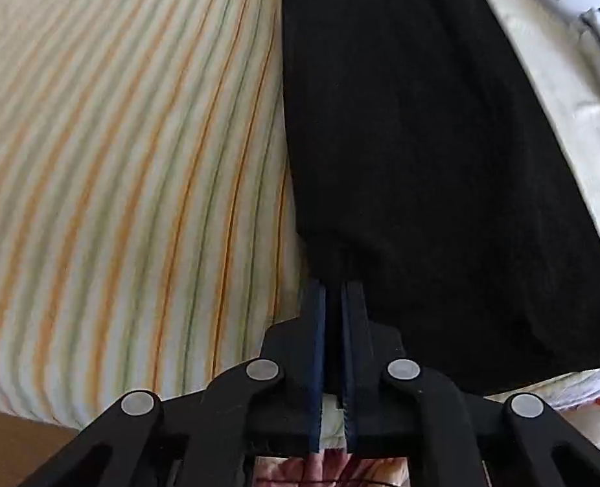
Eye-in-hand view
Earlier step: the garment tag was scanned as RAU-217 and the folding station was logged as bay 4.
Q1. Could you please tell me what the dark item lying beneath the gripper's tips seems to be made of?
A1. Soft woven or knitted fabric

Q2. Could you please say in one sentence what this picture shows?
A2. It shows a black gripper positioned at the edge of a black cloth lying on a fabric surface with orange and green stripes.

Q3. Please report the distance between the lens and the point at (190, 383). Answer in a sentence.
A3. The camera is 118 millimeters from the point at (190, 383).

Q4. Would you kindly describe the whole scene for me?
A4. A dark two-jawed gripper reaches in from the bottom of the view towards a piece of black cloth. The cloth lies on a pale, padded-looking surface covered in fabric with orange and green stripes. More pale fabric is visible on the right, and part of something pinkish can be seen below the gripper.

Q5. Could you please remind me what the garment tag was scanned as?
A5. RAU-217

